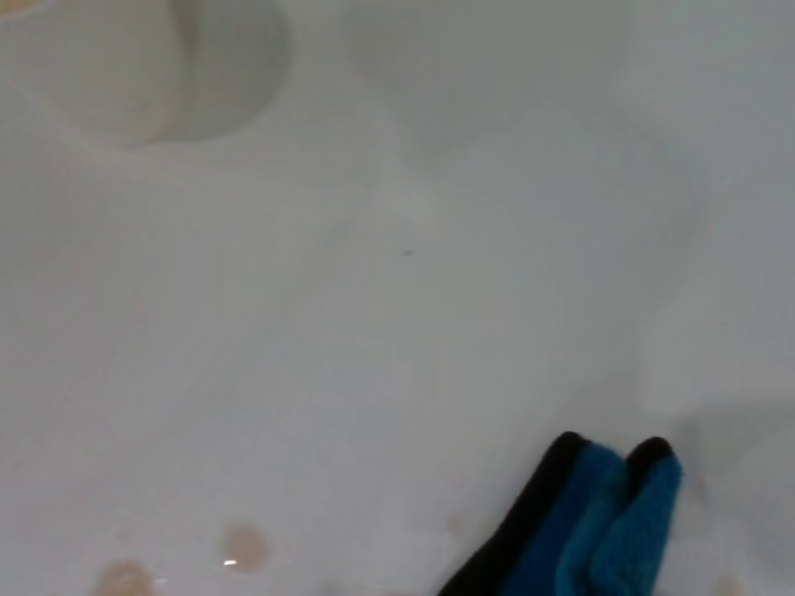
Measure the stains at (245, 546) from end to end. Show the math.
Actual size ≈ 1.4 cm
Opposite edges: (245, 524), (245, 571)
Size in the image = 571 − 524 = 47 px
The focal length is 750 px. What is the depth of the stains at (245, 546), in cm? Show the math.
Depth = focal length × actual size / size in the image = 750 × 1.4 / 47 = 22.3 cm
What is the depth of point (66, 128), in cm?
26.8
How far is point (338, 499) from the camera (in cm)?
23.2
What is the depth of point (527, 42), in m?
0.26
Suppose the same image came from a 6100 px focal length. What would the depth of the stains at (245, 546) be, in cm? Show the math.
Depth = focal length × actual size / size in the image = 6100 × 1.4 / 47 = 181.7 cm
